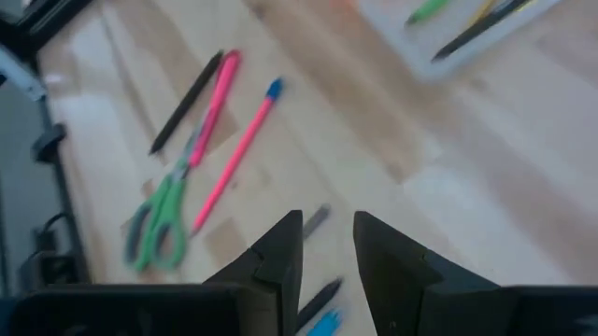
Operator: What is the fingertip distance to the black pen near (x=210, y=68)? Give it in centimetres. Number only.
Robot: 30.3
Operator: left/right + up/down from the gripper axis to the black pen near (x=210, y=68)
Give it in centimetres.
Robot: 11.6 to the left, 4.3 up
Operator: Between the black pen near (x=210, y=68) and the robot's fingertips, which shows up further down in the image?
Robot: the robot's fingertips
